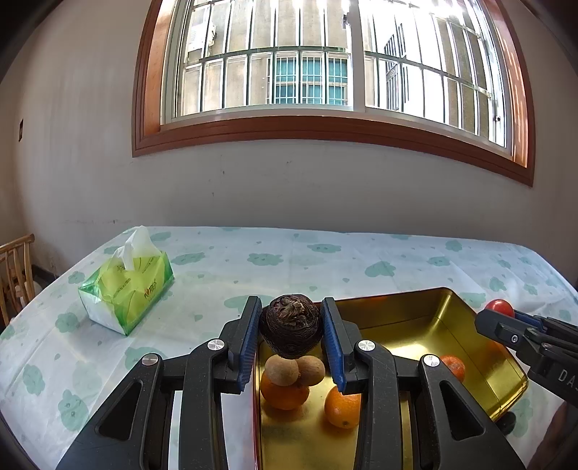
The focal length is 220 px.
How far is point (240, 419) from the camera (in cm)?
14.1
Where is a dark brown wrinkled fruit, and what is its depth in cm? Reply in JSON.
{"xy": [291, 331], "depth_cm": 10.3}
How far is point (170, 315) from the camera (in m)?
0.25
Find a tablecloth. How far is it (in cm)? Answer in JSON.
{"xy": [325, 260], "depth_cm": 40.0}
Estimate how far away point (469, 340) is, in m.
0.18
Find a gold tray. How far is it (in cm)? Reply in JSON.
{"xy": [430, 327], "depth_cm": 23.2}
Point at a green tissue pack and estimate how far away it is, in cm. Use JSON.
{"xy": [126, 289], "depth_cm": 21.8}
